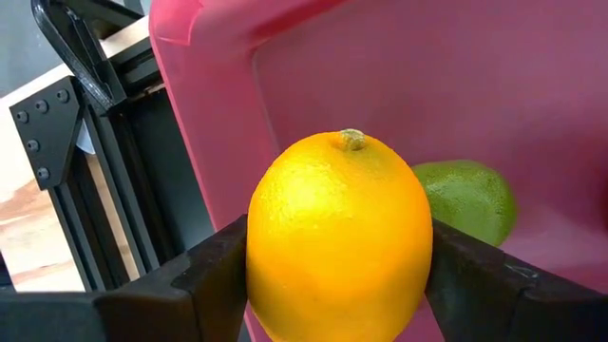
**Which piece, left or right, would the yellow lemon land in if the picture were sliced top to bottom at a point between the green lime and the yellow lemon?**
left

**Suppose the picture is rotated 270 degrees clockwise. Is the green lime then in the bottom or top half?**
top

